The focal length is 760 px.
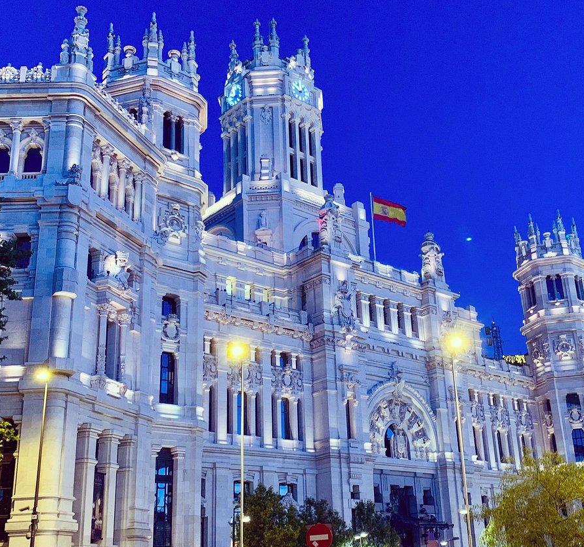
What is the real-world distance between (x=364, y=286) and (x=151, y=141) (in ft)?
89.2

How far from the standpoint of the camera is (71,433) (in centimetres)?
3848

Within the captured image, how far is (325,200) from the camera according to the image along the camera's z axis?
246ft

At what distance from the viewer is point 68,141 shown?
44.1 meters

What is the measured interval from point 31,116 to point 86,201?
6.44 meters

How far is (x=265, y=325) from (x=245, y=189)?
2133 centimetres

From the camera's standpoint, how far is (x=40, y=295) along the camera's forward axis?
40158mm

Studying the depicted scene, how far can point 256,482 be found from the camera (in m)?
56.2

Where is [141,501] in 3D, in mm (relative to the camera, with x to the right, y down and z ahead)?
(-8568, 12987, 42940)

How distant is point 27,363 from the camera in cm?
3859

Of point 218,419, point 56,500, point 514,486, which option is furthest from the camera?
point 218,419

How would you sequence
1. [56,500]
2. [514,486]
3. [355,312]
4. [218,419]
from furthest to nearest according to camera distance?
[355,312]
[218,419]
[514,486]
[56,500]

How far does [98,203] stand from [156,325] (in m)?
8.58

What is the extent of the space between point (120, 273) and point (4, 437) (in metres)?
12.7

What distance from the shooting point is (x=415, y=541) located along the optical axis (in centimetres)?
6398

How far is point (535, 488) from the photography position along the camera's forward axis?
139ft

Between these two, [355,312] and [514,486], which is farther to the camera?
[355,312]

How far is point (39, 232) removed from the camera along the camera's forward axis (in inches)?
1643

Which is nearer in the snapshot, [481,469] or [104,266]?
[104,266]

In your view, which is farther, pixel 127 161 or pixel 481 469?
pixel 481 469

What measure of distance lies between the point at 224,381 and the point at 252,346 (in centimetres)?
433

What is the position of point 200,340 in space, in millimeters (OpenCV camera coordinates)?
(-6121, 4484, 50975)

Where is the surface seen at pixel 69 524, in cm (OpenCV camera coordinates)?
(-1081, 1219, 3657)
